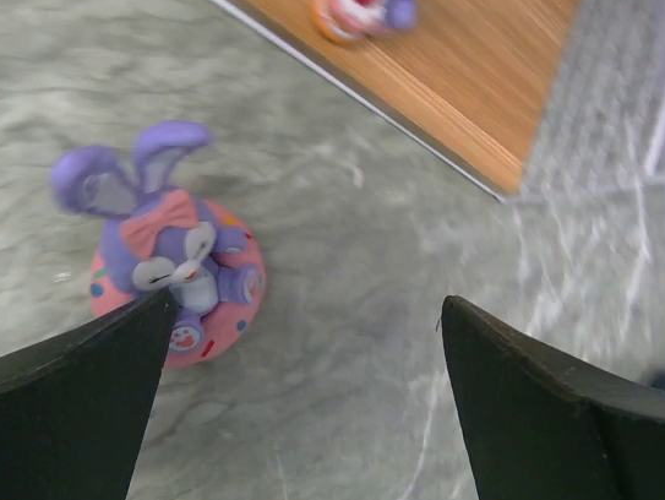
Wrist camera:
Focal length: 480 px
**Question:** What's the depth to the point at x=512, y=7?
**Answer:** Around 10 inches.

**Question:** Determine whether the point at x=336, y=120 is positioned at a distance of less than 4 inches from the camera.
**Answer:** No.

**Question:** how far the point at x=244, y=310 from the point at x=173, y=472
**Answer:** It comes to 3 inches.

**Question:** Determine whether the point at x=574, y=233 is positioned at a distance of less than 22 inches from the camera.
**Answer:** Yes.

**Question:** Please report the distance between the lens and the point at x=322, y=41.
**Answer:** Looks like 8 inches.

